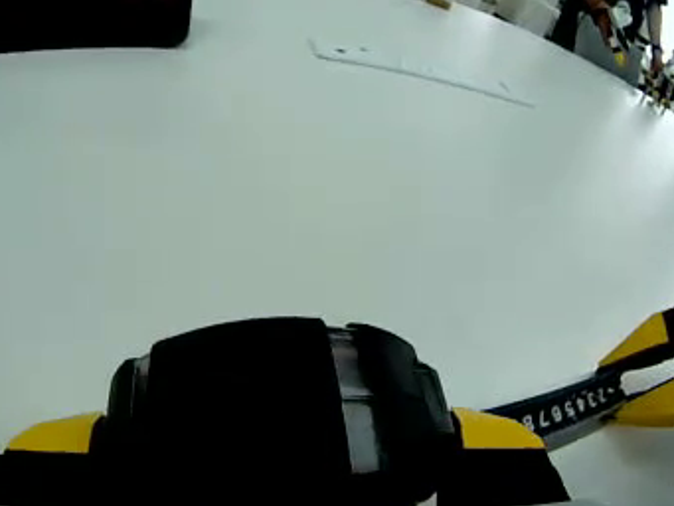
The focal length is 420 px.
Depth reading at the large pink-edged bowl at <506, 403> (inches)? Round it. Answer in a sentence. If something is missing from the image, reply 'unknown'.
unknown
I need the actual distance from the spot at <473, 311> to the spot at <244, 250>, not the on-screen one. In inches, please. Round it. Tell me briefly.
5 inches
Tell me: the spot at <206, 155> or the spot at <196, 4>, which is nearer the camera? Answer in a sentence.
I'd say the spot at <206, 155>.
